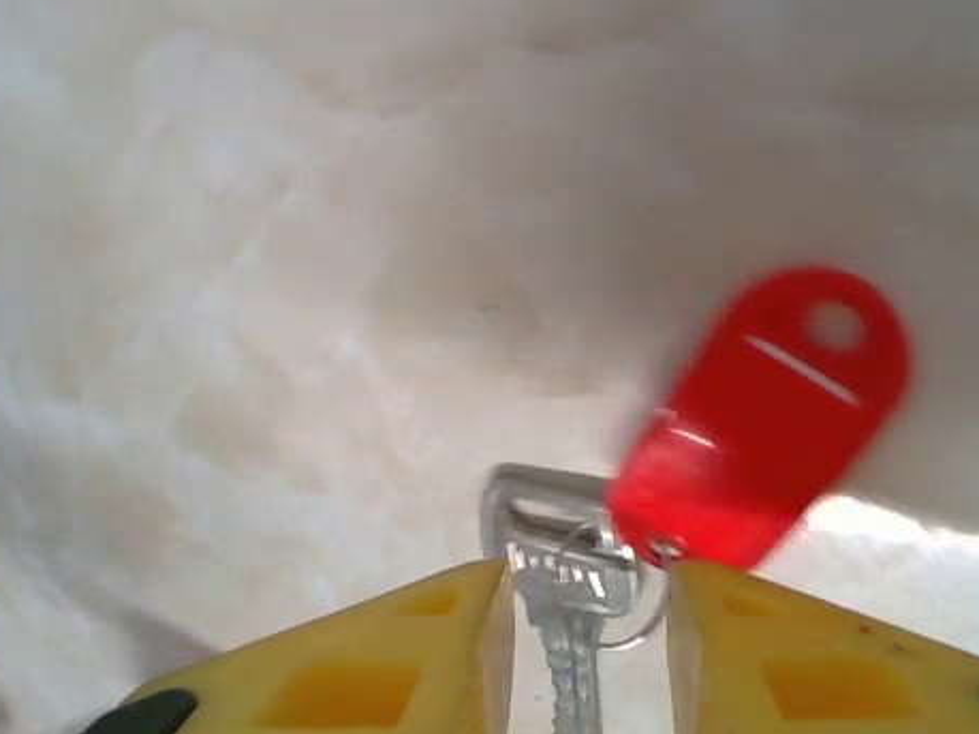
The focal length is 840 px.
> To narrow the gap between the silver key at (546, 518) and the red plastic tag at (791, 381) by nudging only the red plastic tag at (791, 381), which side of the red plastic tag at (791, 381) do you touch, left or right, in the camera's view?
right
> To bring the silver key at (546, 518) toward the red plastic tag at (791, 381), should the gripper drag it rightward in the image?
yes
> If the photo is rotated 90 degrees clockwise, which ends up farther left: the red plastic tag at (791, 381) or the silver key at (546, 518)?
the silver key
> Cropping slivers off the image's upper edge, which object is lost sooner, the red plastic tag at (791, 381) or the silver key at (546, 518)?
the red plastic tag
